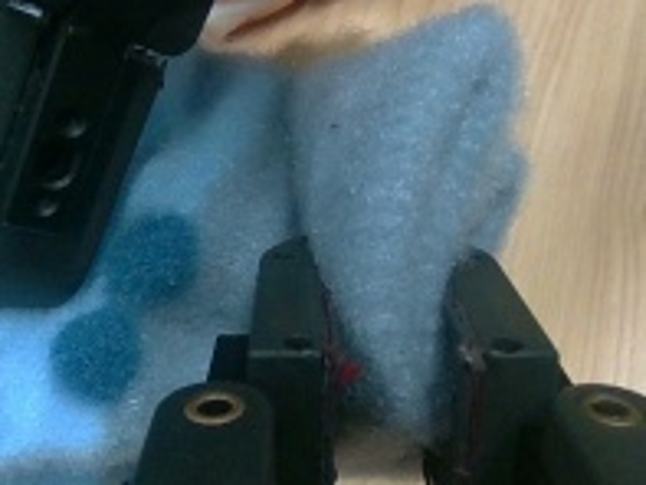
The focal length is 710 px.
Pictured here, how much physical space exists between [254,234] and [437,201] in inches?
1.00

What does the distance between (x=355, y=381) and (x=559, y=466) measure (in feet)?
0.09

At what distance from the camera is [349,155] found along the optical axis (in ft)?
0.32

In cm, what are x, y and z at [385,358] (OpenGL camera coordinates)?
(0.7, -1.4, -8.4)

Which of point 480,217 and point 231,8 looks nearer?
point 480,217

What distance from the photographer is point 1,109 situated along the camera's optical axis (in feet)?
0.25

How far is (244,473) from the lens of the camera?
0.187ft

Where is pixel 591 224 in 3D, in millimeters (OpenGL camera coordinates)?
(96, 6, -259)

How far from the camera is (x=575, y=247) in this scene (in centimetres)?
25.6

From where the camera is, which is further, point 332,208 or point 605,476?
point 332,208

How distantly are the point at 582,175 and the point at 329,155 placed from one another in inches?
7.65

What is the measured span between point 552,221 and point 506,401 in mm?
201

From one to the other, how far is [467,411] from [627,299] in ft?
0.62

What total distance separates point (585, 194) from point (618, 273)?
0.03 meters

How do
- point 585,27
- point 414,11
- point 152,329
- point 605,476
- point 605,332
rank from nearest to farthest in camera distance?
point 605,476 → point 152,329 → point 605,332 → point 585,27 → point 414,11

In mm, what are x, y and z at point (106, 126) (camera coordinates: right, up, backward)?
(-24, 13, -79)

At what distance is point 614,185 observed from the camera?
264mm

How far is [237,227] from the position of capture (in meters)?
0.10

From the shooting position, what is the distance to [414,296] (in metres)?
0.09

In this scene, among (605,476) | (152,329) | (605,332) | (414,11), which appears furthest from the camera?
(414,11)

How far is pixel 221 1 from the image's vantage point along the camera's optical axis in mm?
313

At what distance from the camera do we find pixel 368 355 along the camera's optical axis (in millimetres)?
85
